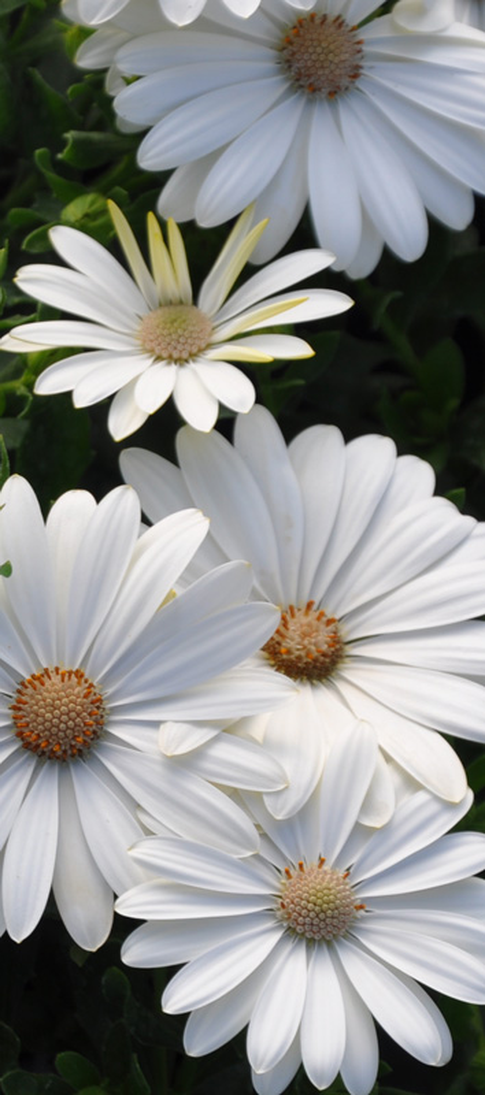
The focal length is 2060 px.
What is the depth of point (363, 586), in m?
0.304
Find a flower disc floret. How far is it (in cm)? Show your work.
Pixel: (58, 713)
Edges: (25, 679), (89, 749)
Size in the image = sqrt((89 - 25)^2 + (749 - 679)^2) = 95 px
True size ≈ 1.3 cm
Distance = focal length * true size / size in the image = 2060 * 1.3 / 95 = 28.2 cm
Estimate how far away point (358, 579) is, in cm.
30.5
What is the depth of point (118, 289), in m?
0.303
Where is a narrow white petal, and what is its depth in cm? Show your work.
Pixel: (78, 876)
Edges: (60, 772), (92, 949)
Size in the image = sqrt((92 - 60)^2 + (949 - 772)^2) = 180 px
True size ≈ 2.4 cm
Distance = focal length * true size / size in the image = 2060 * 2.4 / 180 = 27.5 cm
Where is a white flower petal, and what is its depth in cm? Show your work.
Pixel: (100, 568)
Edges: (69, 664), (126, 487)
Size in the image = sqrt((126 - 69)^2 + (664 - 487)^2) = 186 px
True size ≈ 2.5 cm
Distance = focal length * true size / size in the image = 2060 * 2.5 / 186 = 27.7 cm
